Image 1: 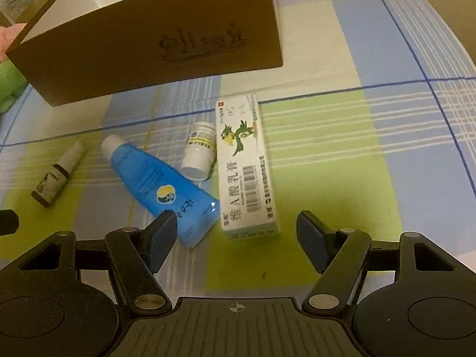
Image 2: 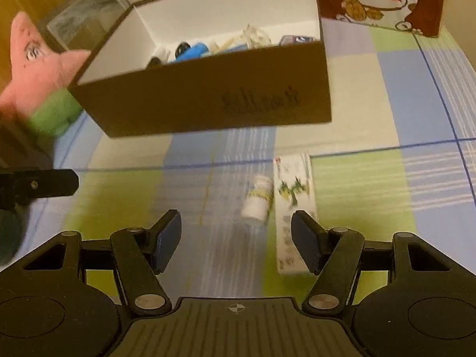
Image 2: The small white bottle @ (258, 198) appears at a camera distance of 29 cm.
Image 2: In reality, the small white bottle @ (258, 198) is 3 cm wide.
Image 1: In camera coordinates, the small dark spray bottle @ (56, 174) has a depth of 28 cm.
